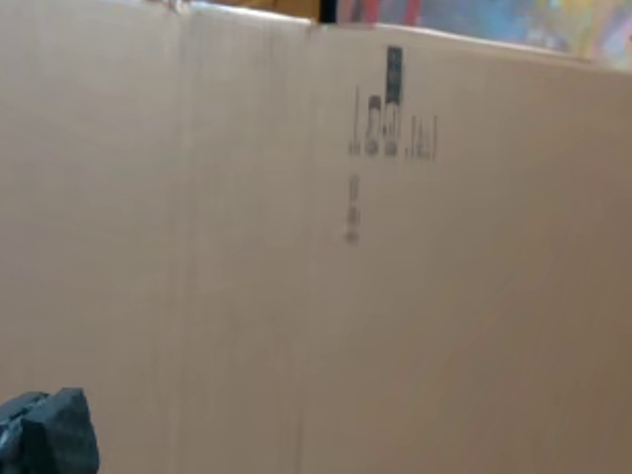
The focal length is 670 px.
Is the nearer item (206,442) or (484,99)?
(206,442)

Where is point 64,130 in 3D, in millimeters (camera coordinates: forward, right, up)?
(635, -227, 98)

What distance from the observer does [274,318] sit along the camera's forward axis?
0.724 meters

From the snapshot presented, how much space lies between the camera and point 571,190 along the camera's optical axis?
846mm

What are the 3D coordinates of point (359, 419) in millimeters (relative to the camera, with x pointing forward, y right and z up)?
(772, 51, -205)

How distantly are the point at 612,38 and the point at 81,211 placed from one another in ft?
3.574

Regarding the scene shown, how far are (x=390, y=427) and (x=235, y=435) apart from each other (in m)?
0.181

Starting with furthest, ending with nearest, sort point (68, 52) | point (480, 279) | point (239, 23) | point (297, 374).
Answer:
1. point (480, 279)
2. point (297, 374)
3. point (239, 23)
4. point (68, 52)

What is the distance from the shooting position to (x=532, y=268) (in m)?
0.836

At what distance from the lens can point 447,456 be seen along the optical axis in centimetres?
82.0

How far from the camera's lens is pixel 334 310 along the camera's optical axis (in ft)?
2.449

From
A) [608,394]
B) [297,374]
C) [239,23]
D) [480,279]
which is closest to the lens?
[239,23]

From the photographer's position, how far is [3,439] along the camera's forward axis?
8.5 centimetres

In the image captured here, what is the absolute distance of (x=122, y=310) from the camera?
670mm

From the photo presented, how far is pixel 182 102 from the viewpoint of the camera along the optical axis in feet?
2.190

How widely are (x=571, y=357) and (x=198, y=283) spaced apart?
0.507 m

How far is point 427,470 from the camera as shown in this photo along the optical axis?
811 millimetres

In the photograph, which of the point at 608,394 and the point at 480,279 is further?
the point at 608,394

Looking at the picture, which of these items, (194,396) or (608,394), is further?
(608,394)

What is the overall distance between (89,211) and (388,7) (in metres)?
1.747

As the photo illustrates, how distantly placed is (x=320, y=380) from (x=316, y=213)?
183mm

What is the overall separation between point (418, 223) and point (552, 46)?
0.880m

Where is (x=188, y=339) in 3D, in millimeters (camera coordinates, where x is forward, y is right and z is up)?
(695, -125, -100)
